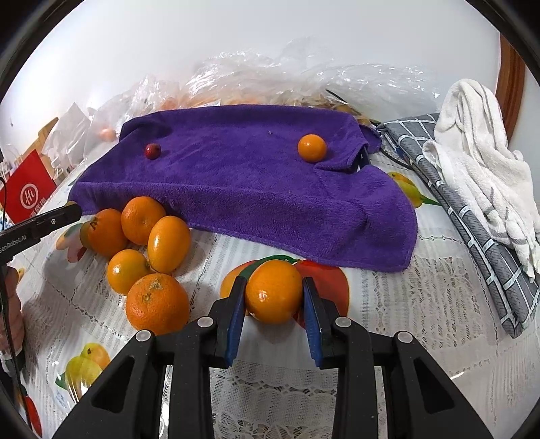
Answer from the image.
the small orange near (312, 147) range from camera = 0.20 meters
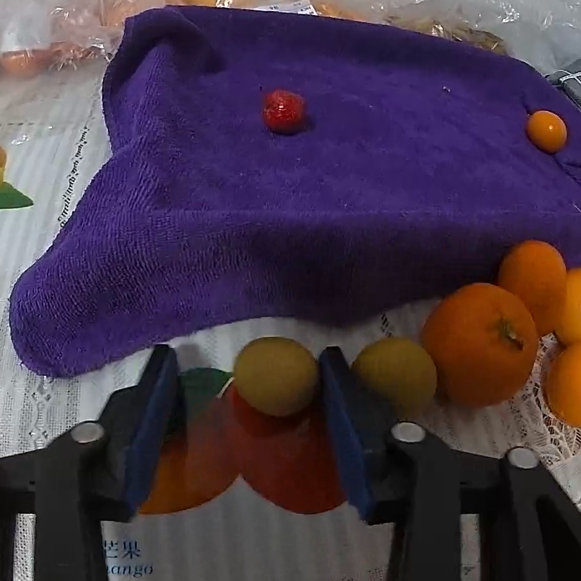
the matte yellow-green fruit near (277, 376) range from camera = 0.11 meters
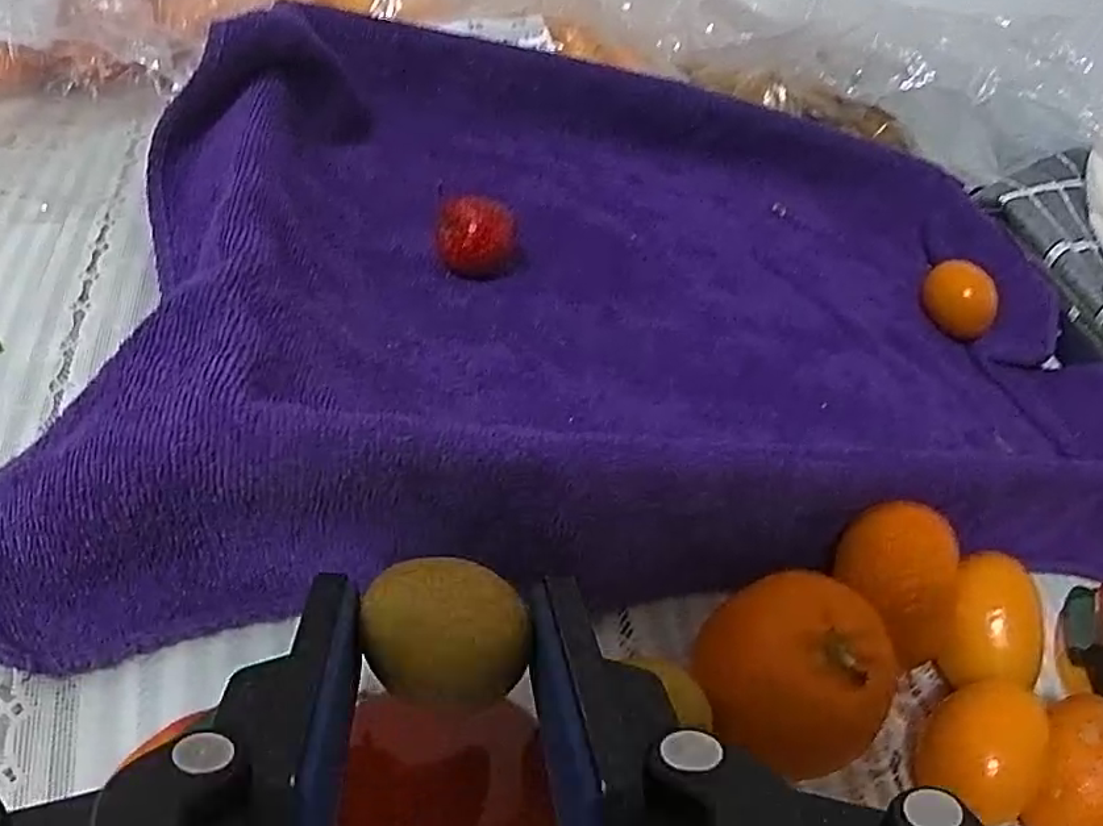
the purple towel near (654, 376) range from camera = 0.22 meters
